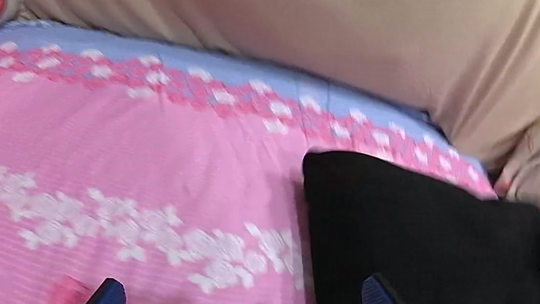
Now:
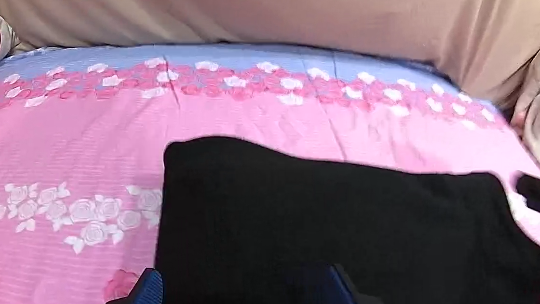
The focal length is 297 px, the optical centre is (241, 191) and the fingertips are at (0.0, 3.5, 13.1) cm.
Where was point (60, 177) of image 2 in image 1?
[29, 165]
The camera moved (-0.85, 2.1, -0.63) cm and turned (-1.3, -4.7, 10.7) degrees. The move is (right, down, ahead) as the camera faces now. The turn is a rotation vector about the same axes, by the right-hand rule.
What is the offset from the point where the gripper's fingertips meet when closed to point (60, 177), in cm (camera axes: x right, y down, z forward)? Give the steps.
Same point in image 1: (29, 165)
Lens distortion: too large to triangulate
Depth by eye ≈ 26.6 cm
Right of the camera ≈ -18.7 cm
Down from the camera ≈ -1.5 cm
From the fingertips = (right, down, depth) − fingertips = (-18.7, -1.5, 26.6) − (0.0, 3.5, 13.1) = (-18.7, -5.0, 13.5) cm
Between the fingers? no
